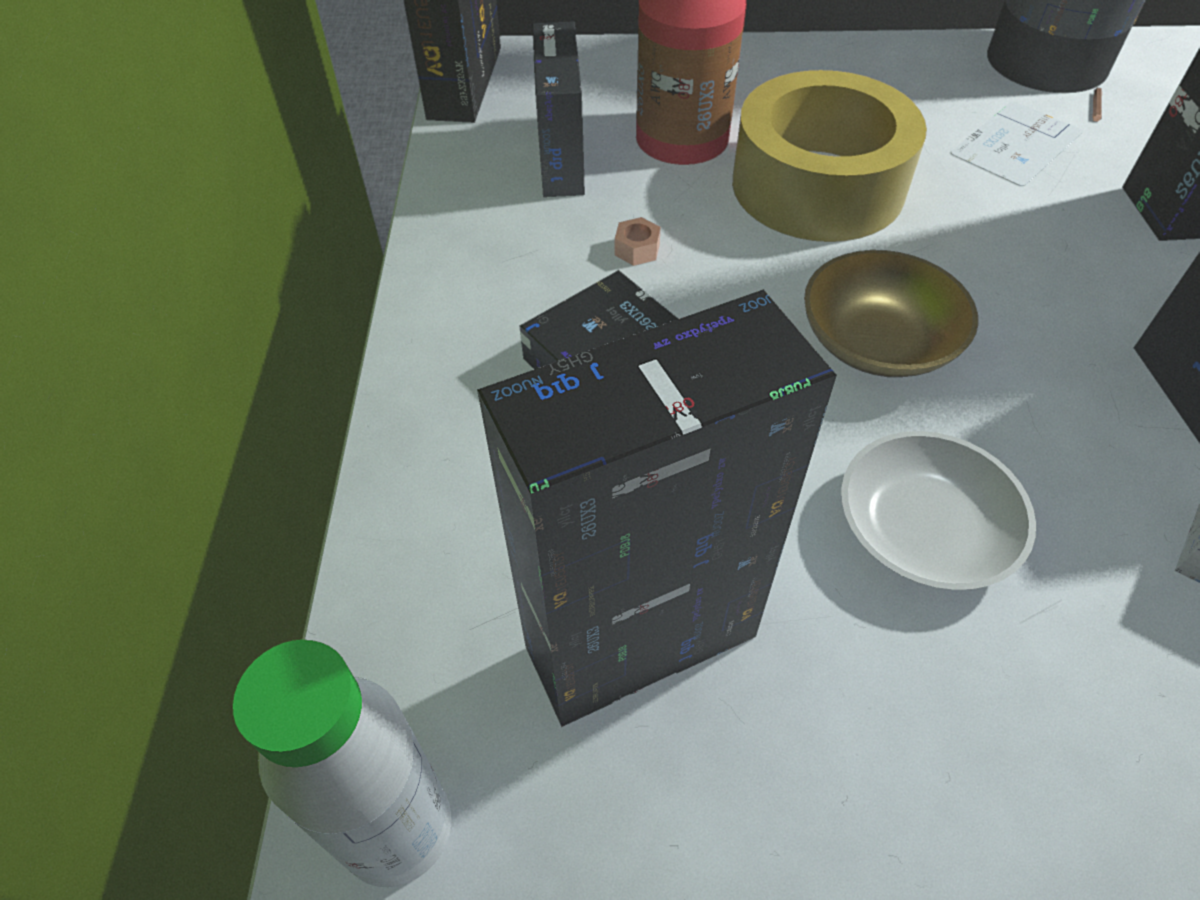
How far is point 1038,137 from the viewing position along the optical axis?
0.59 meters

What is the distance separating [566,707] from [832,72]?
17.30 inches

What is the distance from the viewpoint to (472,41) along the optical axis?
1.929 ft

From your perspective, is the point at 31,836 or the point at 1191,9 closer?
the point at 31,836

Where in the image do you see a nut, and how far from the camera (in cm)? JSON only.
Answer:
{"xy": [637, 241], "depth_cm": 51.5}

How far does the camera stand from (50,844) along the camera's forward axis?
341mm

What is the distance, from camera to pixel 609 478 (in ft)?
0.75

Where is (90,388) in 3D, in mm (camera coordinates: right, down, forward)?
(-217, -26, 372)

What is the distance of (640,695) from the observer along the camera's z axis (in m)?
0.36

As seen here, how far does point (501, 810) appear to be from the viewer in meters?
0.34

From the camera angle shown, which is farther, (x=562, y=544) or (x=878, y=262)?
(x=878, y=262)

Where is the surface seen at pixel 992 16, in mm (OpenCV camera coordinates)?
(354, -392, 786)

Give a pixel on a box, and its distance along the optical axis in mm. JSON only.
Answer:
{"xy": [652, 494], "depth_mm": 246}

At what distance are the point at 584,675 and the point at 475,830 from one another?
0.07 meters

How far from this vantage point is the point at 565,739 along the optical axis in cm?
35.2

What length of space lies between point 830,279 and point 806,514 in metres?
0.15

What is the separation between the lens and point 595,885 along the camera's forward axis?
1.049 ft

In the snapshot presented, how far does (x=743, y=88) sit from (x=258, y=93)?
1.101ft

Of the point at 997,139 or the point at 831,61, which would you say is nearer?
the point at 997,139
